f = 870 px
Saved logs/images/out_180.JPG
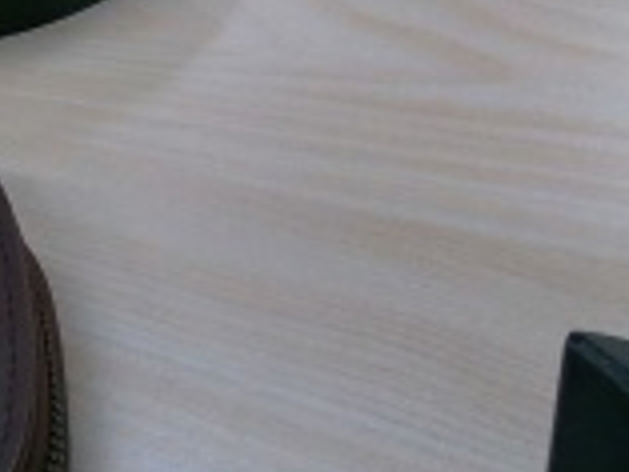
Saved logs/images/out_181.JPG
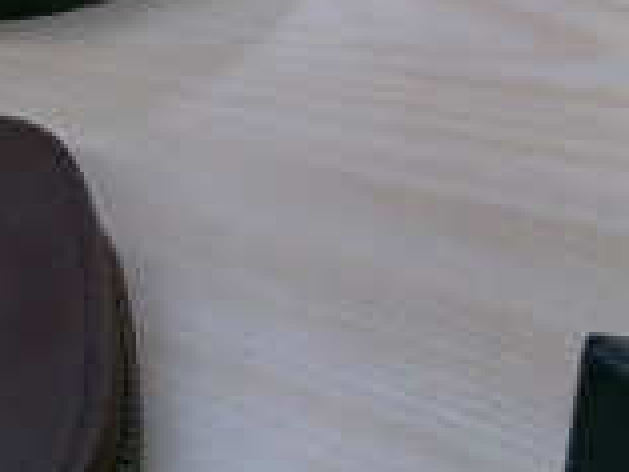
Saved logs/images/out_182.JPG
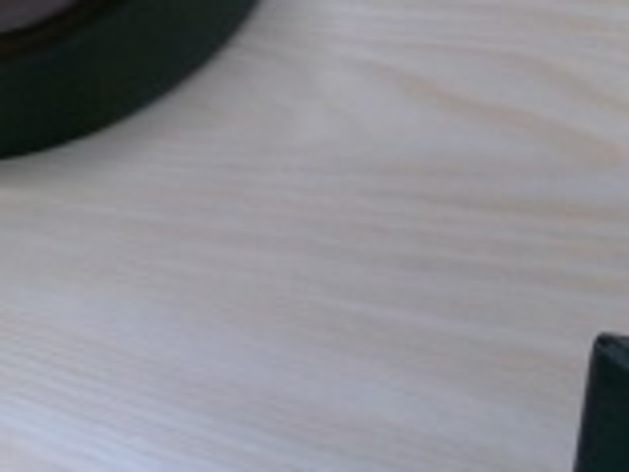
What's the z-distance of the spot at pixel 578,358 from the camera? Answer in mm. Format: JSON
{"estimate_mm": 173}
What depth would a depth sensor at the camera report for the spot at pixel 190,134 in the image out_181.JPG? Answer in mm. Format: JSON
{"estimate_mm": 206}
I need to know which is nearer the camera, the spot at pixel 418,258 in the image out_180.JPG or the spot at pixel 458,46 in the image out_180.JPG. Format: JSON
{"estimate": "spot at pixel 418,258 in the image out_180.JPG"}
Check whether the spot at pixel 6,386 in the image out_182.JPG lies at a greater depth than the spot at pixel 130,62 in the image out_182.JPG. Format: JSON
{"estimate": false}
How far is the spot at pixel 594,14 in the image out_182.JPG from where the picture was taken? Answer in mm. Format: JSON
{"estimate_mm": 226}
